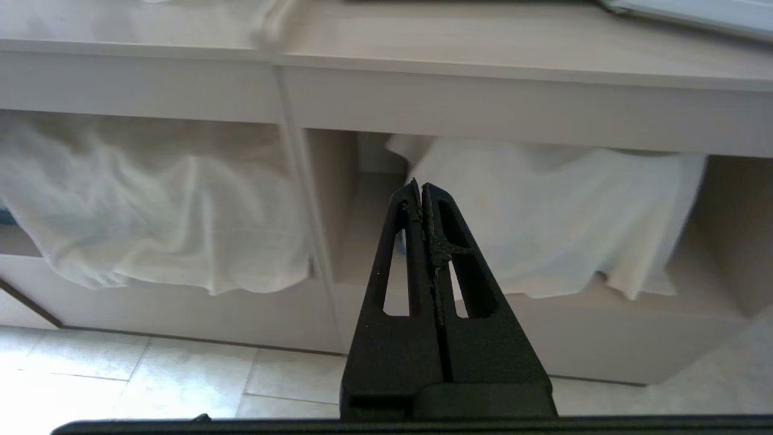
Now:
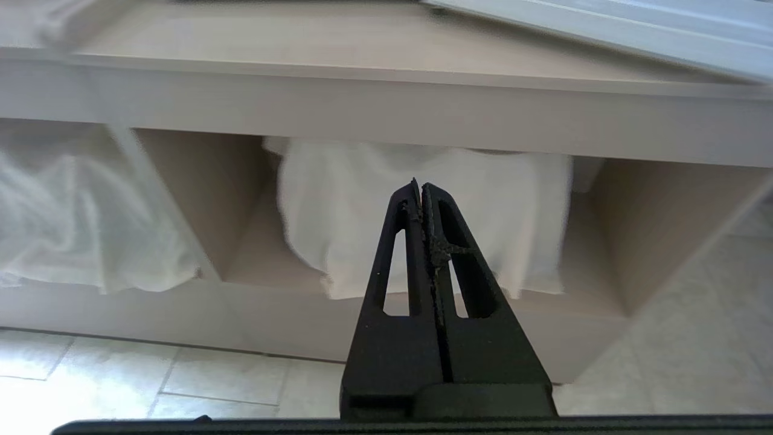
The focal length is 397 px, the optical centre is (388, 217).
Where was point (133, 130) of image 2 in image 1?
[304, 131]
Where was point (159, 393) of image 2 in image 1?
[244, 394]
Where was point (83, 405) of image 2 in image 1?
[171, 406]
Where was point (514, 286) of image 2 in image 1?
[634, 287]
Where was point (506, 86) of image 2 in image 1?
[726, 87]
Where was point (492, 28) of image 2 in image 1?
[684, 30]
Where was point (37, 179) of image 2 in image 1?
[156, 179]
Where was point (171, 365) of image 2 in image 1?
[253, 366]
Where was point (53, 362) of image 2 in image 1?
[134, 363]
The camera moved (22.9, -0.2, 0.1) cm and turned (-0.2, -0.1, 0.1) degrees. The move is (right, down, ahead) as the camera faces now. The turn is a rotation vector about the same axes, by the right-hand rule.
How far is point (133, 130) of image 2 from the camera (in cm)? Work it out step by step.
In image 1: (304, 131)
Lens distortion: small
Without the rotation = (304, 131) rotated by (0.2, 0.1, -0.1) degrees = (305, 130)
Disparity in x = 305 - 133 = 172 px
Pixels from centre = 305 - 388 = -83 px
Depth = (focal length * move right - pixels from centre * move ahead) / disparity = (397 * 22.9 - (-83) * 0.1) / 172 = (9091.3 - (-8.3)) / 172 = 9099.6 / 172 = 52.9 cm
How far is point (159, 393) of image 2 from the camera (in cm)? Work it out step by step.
In image 1: (244, 394)
Lens distortion: small
Without the rotation = (244, 394) rotated by (0.2, 0.1, -0.1) degrees = (245, 392)
Disparity in x = 245 - 159 = 86 px
Pixels from centre = 245 - 388 = -143 px
Depth = (focal length * move right - pixels from centre * move ahead) / disparity = (397 * 22.9 - (-143) * 0.1) / 86 = (9091.3 - (-14.3)) / 86 = 9105.6 / 86 = 105.9 cm
